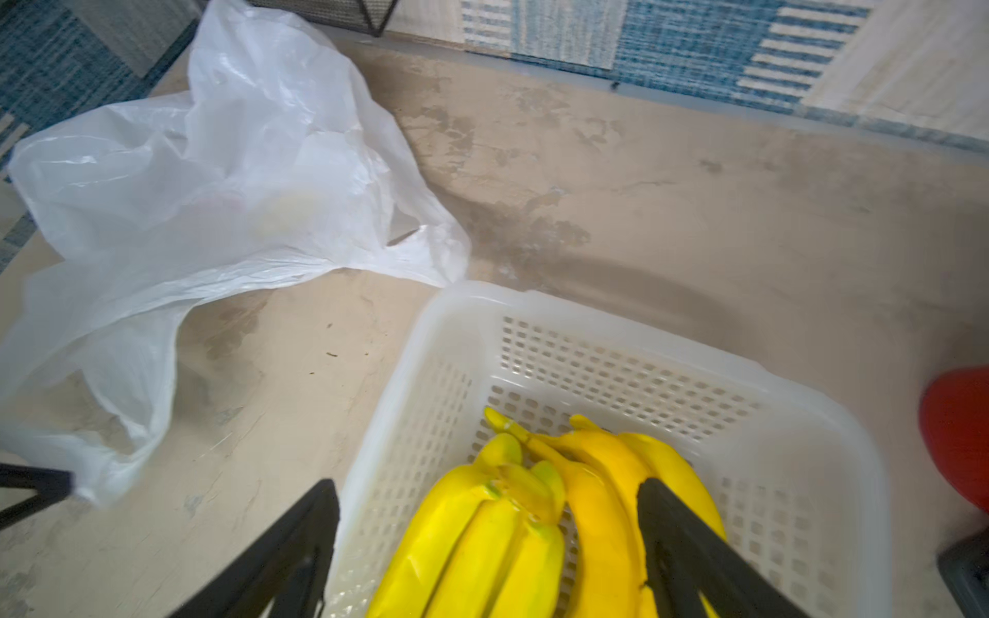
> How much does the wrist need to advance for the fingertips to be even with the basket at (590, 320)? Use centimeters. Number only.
13.5
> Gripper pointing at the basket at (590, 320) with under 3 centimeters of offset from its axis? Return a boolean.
false
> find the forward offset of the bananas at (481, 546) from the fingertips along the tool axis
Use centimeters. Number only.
6.8
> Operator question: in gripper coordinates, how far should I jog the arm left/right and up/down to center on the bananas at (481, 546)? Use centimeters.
0.6 left and 13.2 down
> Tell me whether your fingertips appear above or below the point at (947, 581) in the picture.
above
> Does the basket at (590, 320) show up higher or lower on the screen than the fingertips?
higher
